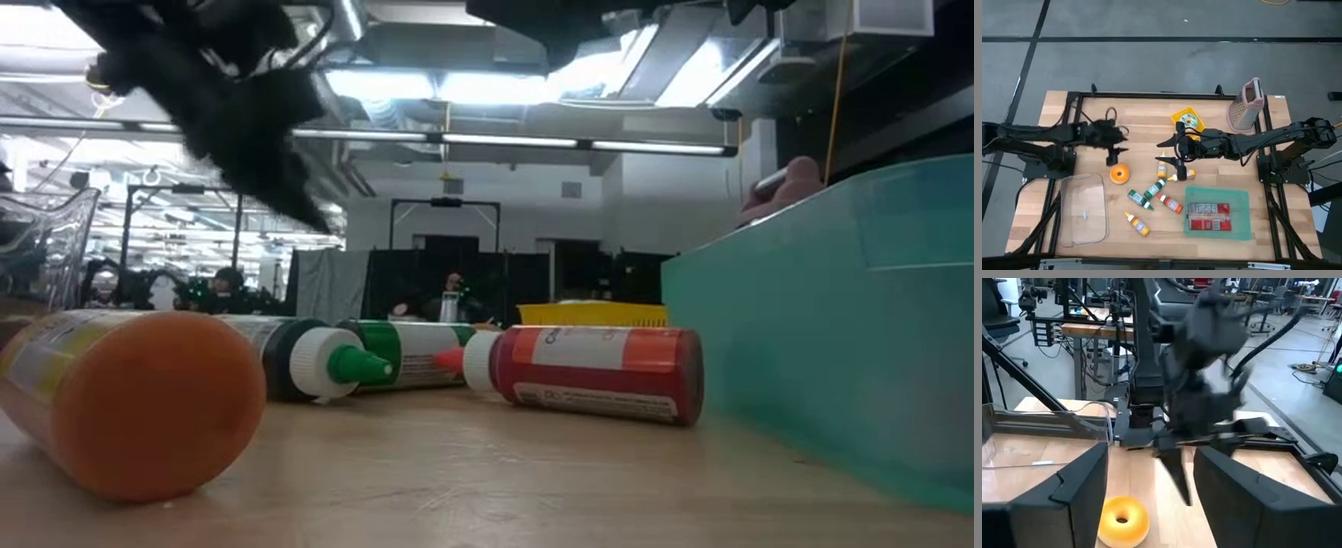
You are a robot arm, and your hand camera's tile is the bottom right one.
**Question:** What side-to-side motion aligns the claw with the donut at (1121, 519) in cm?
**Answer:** 2.4 cm to the left

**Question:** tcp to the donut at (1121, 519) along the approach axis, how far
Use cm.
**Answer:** 20.3 cm

